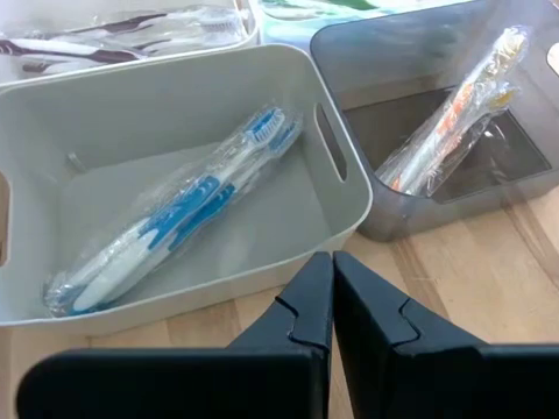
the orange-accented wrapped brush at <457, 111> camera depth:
255 mm
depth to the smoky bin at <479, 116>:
272 mm
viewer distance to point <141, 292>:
246 mm
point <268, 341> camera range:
60 mm
